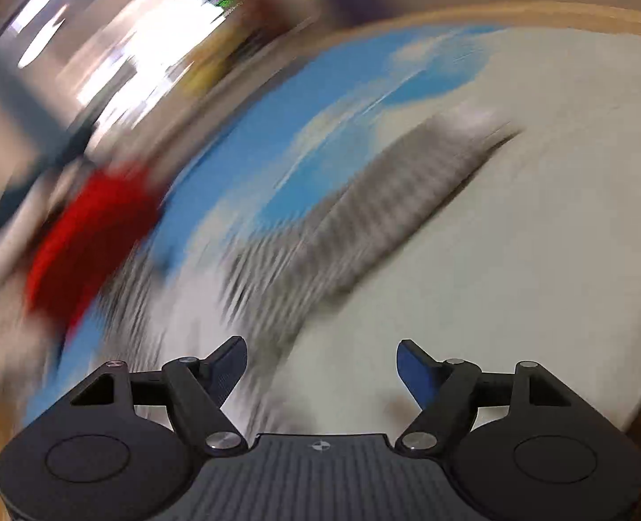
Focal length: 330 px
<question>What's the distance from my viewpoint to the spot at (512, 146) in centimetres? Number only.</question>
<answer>30.2</answer>
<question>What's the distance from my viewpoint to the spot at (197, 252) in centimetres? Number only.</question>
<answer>58.6</answer>
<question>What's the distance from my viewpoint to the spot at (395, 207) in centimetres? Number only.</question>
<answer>35.2</answer>
